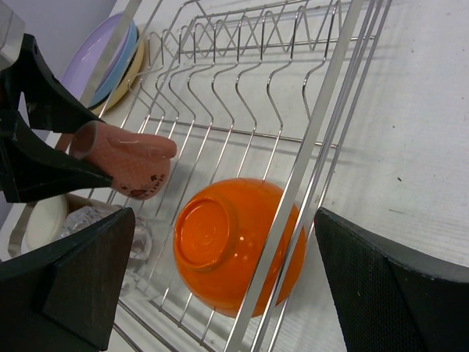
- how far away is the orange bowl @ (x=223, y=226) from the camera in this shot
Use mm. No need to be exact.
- 217 mm.
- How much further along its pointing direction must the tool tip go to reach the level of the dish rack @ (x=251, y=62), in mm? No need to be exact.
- 263 mm.
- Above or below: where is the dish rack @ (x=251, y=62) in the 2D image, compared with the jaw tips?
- Above.
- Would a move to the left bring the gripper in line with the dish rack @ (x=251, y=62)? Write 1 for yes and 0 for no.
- 0
